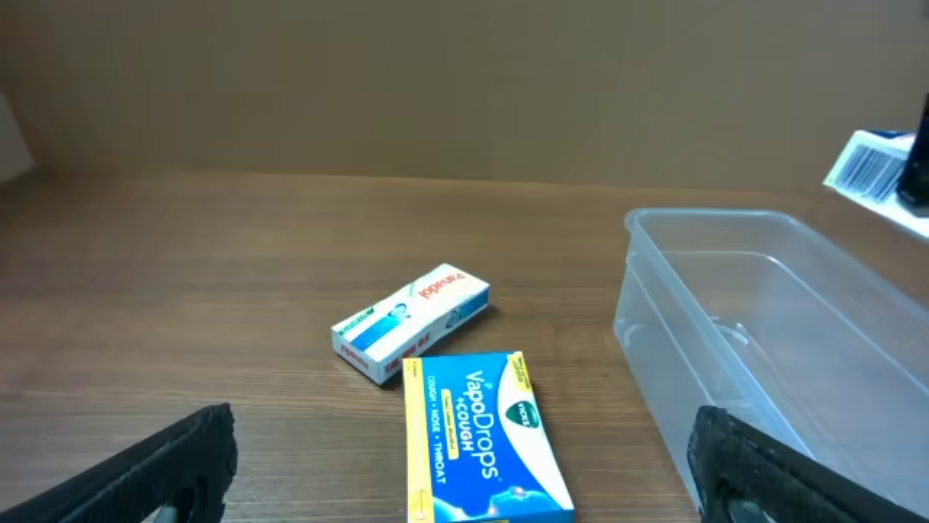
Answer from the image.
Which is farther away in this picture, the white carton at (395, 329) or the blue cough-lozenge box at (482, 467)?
The white carton, by depth.
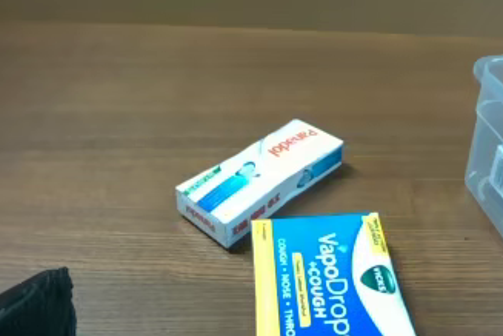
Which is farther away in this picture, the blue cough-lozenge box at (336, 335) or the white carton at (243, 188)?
The white carton, by depth.
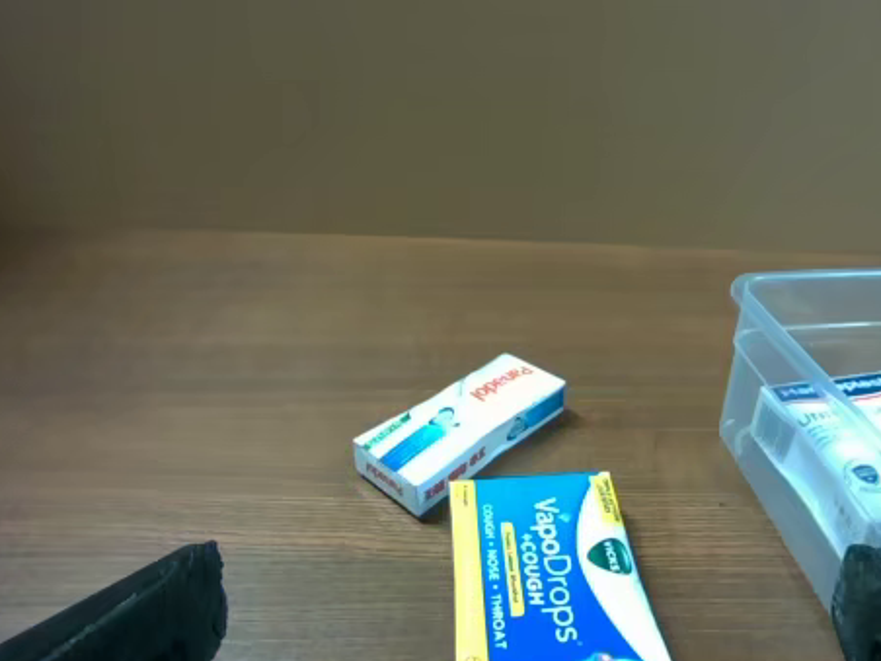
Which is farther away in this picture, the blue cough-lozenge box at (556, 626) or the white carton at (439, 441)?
The white carton, by depth.
